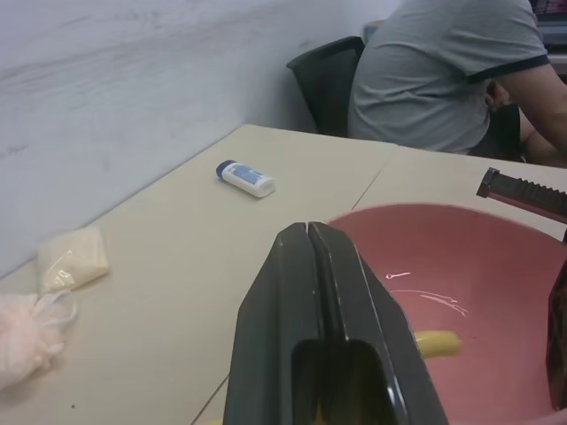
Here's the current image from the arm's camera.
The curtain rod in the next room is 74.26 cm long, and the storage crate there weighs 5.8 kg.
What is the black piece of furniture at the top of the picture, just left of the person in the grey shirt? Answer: Chair
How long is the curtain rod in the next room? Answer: The curtain rod in the next room is 74.26 cm long.
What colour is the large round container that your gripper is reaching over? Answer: Pink
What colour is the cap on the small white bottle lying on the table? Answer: Blue
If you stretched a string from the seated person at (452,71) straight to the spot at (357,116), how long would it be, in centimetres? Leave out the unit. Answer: 23.7
